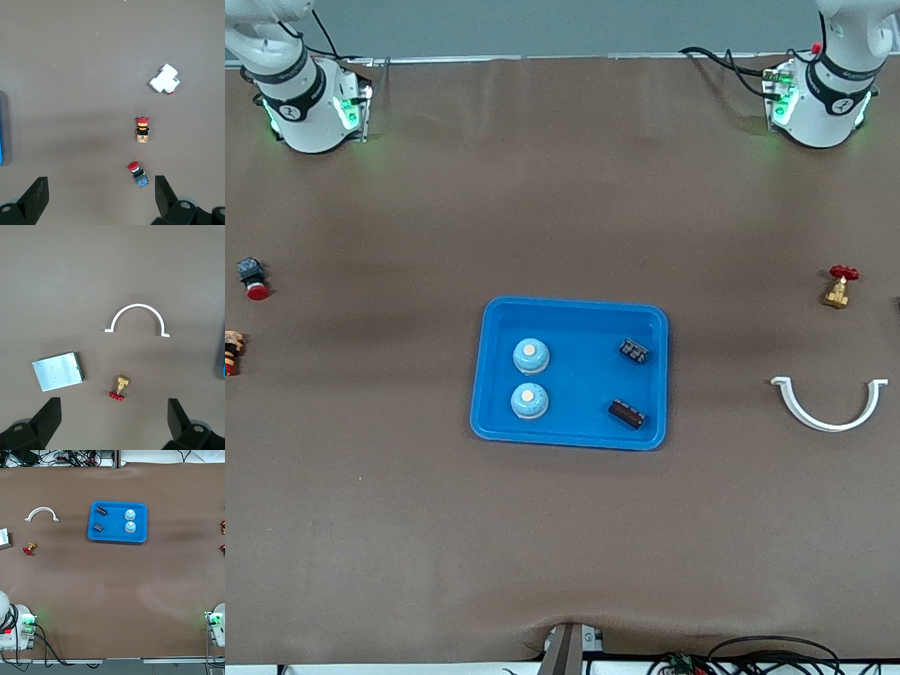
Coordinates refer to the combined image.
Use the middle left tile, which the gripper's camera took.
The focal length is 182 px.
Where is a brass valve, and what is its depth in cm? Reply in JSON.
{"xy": [121, 388], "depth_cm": 57.8}
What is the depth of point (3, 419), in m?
0.610
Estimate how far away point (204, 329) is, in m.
0.578
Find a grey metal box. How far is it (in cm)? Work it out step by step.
Position in the image: (58, 371)
Edges: (36, 376), (79, 366)
Apparent span = √((79 − 36)² + (376 − 366)²) = 44 px
Real span ≈ 13.4 cm
Distance from the camera = focal length × real span ÷ apparent span = 182 × 13.4 ÷ 44 = 55.4 cm
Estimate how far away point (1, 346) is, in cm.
56.5
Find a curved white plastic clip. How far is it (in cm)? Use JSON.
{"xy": [137, 305], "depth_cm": 53.6}
